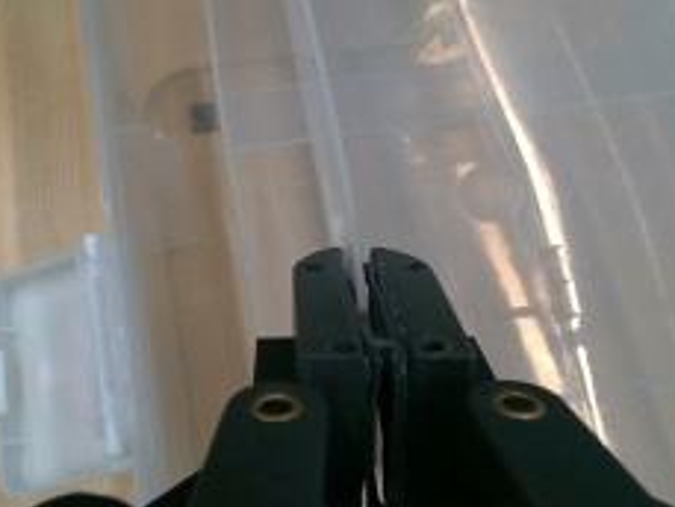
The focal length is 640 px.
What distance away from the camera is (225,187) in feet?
0.976

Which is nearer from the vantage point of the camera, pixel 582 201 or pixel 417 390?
pixel 417 390

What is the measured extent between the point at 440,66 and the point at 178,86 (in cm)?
13.0

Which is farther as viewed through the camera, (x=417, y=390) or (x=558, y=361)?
(x=558, y=361)

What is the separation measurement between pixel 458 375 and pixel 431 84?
0.675ft

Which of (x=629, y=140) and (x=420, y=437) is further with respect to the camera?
(x=629, y=140)

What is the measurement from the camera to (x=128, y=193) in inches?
7.72

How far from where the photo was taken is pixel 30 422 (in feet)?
0.621

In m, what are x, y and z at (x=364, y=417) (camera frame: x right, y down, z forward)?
(0.003, 0.020, 0.079)

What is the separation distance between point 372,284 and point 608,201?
0.195 metres

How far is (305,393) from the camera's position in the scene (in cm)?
7.2

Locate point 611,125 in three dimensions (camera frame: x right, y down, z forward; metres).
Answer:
(0.112, -0.052, 0.268)

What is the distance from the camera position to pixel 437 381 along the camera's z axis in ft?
0.254

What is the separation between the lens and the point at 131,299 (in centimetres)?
17.9

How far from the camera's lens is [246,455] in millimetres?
62

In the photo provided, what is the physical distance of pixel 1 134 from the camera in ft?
0.955

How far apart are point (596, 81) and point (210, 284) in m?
0.183

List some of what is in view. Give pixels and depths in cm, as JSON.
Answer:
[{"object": "latch", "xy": [48, 372], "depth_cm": 19.4}, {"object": "box", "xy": [593, 198], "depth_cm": 26.6}]
